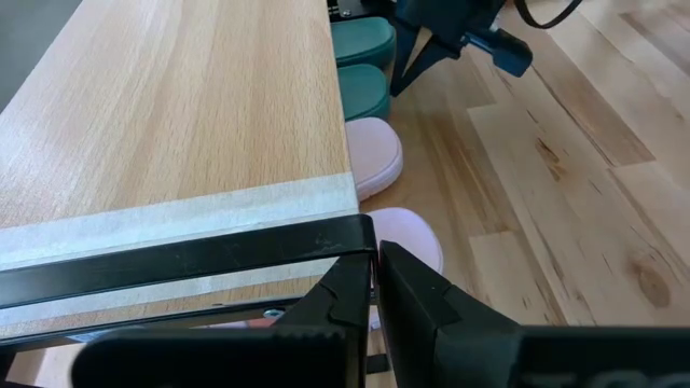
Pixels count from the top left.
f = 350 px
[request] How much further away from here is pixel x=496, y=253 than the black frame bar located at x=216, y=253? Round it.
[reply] Approximately 0.16 m.
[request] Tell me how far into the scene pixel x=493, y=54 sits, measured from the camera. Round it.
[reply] Around 0.32 m.
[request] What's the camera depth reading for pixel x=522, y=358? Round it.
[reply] Estimated at 0.04 m.
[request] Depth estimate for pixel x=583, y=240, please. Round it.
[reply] Looks like 0.27 m.
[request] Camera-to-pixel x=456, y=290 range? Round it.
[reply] Roughly 0.07 m.
